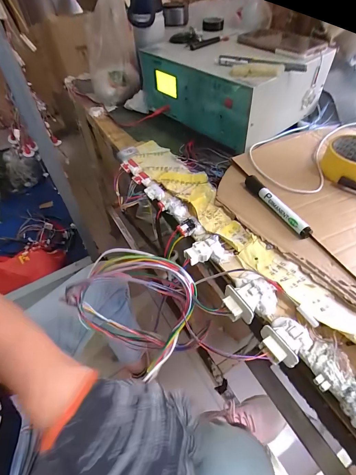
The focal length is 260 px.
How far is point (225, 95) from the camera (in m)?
0.49
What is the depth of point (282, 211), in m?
0.37
